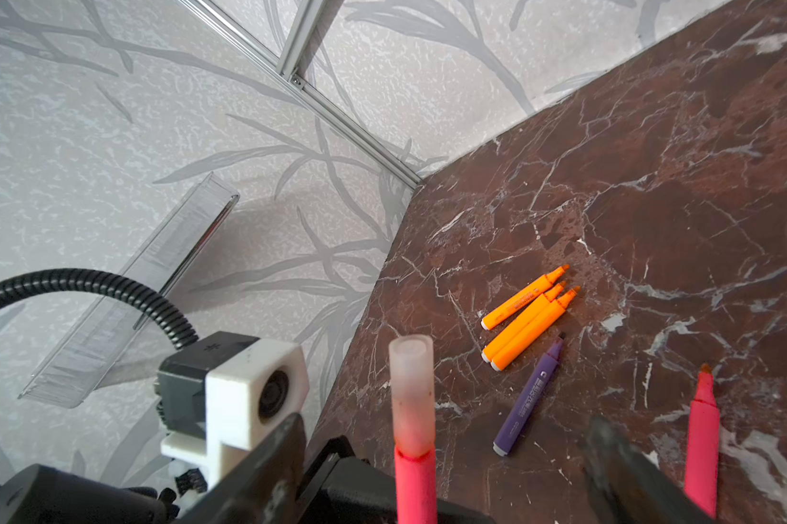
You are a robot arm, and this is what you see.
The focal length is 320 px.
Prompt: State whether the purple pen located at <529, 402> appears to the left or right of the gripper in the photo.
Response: right

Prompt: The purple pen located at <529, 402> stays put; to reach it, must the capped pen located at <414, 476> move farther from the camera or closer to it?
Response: farther

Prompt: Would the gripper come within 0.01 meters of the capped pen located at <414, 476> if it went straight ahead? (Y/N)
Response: N

